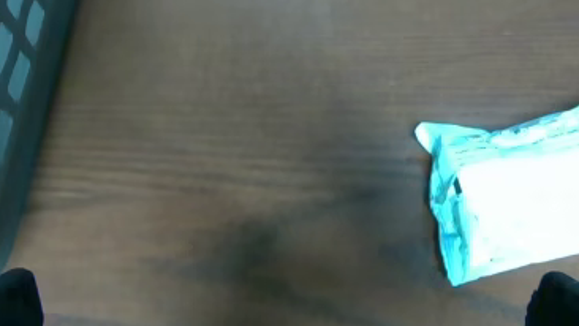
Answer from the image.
camera to pixel (x=65, y=45) longer than camera to pixel (x=358, y=312)? Reply YES or NO.

YES

What depth would a depth sensor at the camera report for pixel (x=15, y=184)? Answer in inches. Use a full sentence.

The distance between the lens and pixel (x=15, y=184) is 10.8 inches.

Pixel (x=253, y=146) — depth? Answer in inches. Use a full sentence.

The range from the camera to pixel (x=253, y=146) is 11.4 inches.

For this image, determine the depth of pixel (x=233, y=29). Answer in inches. Use a full sentence.

Pixel (x=233, y=29) lies at roughly 12.9 inches from the camera.

Give me the direct distance from pixel (x=358, y=312) to pixel (x=253, y=146). Answer in inches. Use a full sentence.

A straight line from pixel (x=358, y=312) to pixel (x=253, y=146) would be 4.1 inches long.

What distance is pixel (x=287, y=160) from the camera at? Answer in inches. Use a full sentence.

The camera is separated from pixel (x=287, y=160) by 11.2 inches.

Measure pixel (x=233, y=29) to pixel (x=227, y=121), straight line. Answer in inches. Use a full sentence.

The Euclidean distance from pixel (x=233, y=29) to pixel (x=227, y=121) measures 2.7 inches.

How far is pixel (x=227, y=121) from me, looking through this camera? Answer in inches. Use a full sentence.

Pixel (x=227, y=121) has a depth from the camera of 11.8 inches.

